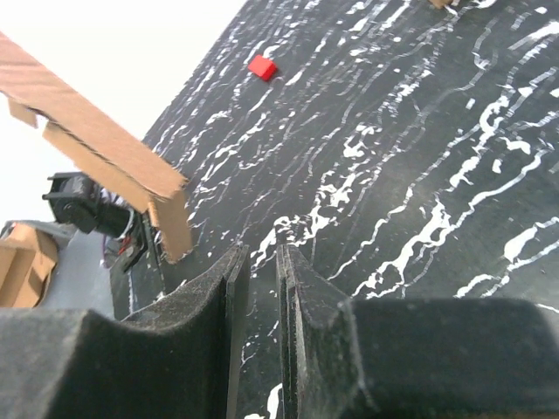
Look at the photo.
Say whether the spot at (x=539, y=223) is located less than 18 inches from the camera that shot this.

Yes.

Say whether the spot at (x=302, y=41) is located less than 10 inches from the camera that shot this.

No.

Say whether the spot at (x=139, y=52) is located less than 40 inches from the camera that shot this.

Yes.

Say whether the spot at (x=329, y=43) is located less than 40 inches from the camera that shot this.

Yes.

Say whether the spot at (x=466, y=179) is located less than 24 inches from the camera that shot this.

Yes.

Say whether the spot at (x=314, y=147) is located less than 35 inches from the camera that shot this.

Yes.

